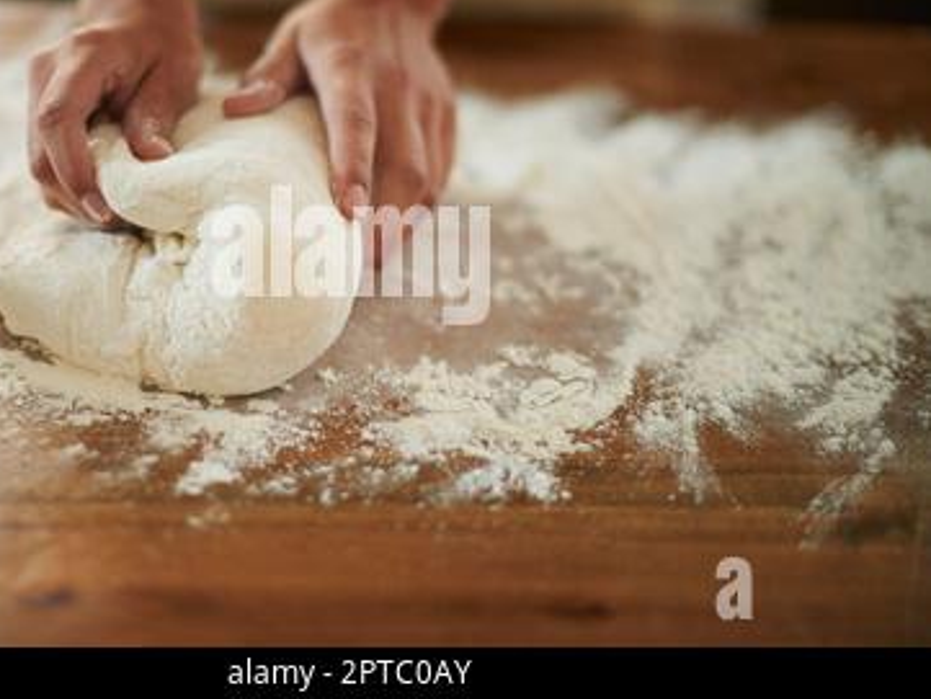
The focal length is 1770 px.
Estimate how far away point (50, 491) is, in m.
0.895
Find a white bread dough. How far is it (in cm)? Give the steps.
Pixel: (176, 261)
Edge pixels: (21, 336), (328, 187)
Size in pixels = sqrt((328 - 21)**2 + (336 - 187)**2) = 341 px
True size ~ 19.0 cm
Distance = focal length * true size / size in pixels = 1770 * 19.0 / 341 = 98.6 cm
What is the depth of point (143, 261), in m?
1.007
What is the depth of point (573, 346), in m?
1.043
